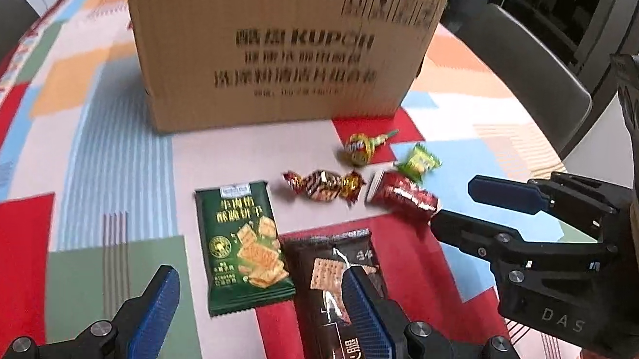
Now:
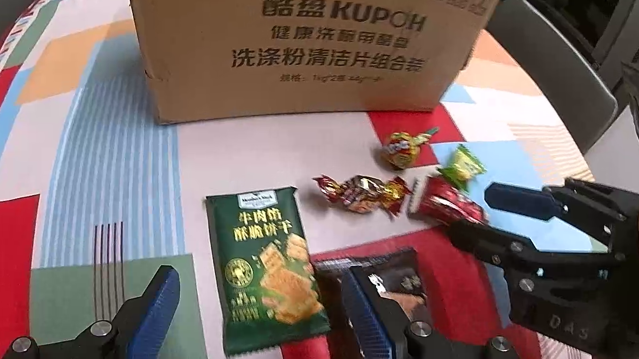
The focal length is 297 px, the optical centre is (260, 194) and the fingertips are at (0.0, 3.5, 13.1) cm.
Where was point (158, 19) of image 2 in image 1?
[156, 52]
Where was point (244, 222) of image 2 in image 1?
[224, 208]
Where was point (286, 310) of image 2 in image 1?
[258, 276]
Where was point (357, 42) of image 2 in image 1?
[315, 61]
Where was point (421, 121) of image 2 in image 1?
[381, 125]
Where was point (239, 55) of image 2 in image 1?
[219, 76]
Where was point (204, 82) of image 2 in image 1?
[193, 99]
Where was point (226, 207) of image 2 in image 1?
[211, 198]
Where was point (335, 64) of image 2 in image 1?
[298, 81]
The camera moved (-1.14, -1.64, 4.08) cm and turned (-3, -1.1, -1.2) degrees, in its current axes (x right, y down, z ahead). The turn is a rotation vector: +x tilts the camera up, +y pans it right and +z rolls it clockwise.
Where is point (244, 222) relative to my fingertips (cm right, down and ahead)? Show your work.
Same point in image 1: (224, 208)
Lens distortion: small
Corrected for the turn = (224, 208) rotated by (3, 1.1, 1.2) degrees = (230, 192)
Shift in y = 192 - 222 = -30 px
Pixels from centre = 192 - 194 = -2 px
Depth = (focal length * move down - pixels from centre * move ahead) / shift = (297 * (-1.64) - (-2) * 4.08) / (-30) = (-487.08 - (-8.16)) / (-30) = -478.92 / (-30) = 16.0 cm
Right of the camera = (x - centre x) * depth / focal length = (244 - 260) * 16.0 / 297 = -0.9 cm
Down from the camera = (y - centre y) * depth / focal length = (222 - 194) * 16.0 / 297 = 1.5 cm
Offset = (right, down, depth) - fingertips = (-0.9, 1.5, 16.0) - (0.0, 3.5, 13.1) = (-0.9, -2.0, 2.9) cm
Between the fingers? no
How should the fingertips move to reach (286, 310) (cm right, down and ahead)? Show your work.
Same point in image 1: (258, 276)
Lens distortion: small
Corrected for the turn = (258, 276) rotated by (3, 1.1, 1.2) degrees = (262, 259)
Shift in y = 259 - 310 = -51 px
Pixels from centre = 259 - 194 = 65 px
Depth = (focal length * move down - pixels from centre * move ahead) / shift = (297 * (-1.64) - 65 * 4.08) / (-51) = (-487.08 - 265.2) / (-51) = -752.28 / (-51) = 14.8 cm
Right of the camera ≈ 1.4 cm
Down from the camera ≈ 6.1 cm
Offset = (right, down, depth) - fingertips = (1.4, 6.1, 14.8) - (0.0, 3.5, 13.1) = (1.4, 2.6, 1.7) cm
Between the fingers? no
